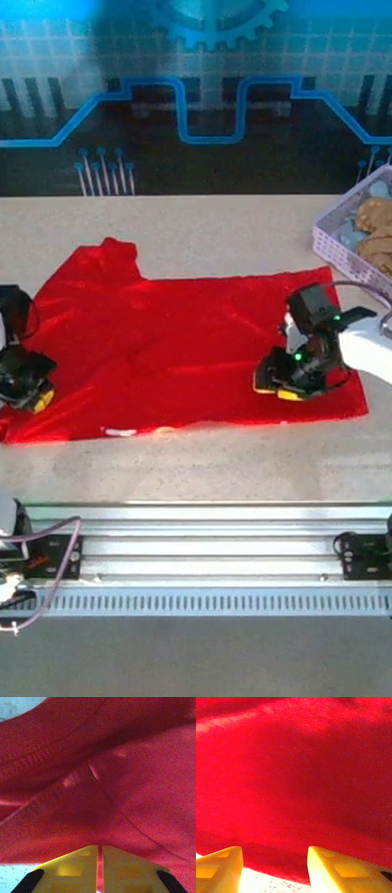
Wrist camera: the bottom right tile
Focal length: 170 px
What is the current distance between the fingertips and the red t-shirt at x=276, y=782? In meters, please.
0.046

